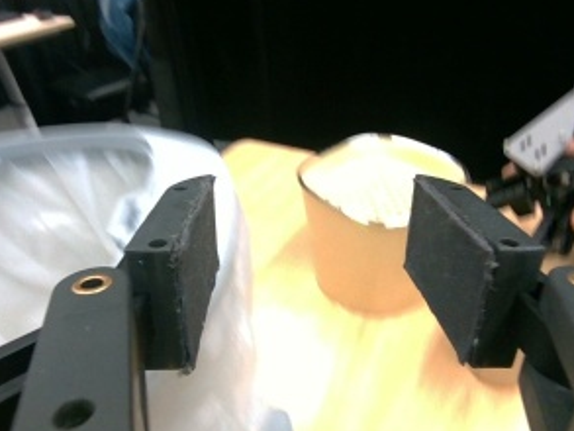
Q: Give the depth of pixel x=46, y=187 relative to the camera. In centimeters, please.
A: 25.8 cm
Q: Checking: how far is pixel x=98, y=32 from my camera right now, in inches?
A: 84.9 in
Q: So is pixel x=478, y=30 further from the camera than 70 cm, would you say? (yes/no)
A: yes
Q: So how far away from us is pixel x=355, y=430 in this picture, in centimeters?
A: 34.2 cm
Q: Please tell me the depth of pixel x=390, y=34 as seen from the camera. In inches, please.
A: 46.5 in
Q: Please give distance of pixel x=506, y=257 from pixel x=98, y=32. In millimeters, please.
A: 2490 mm
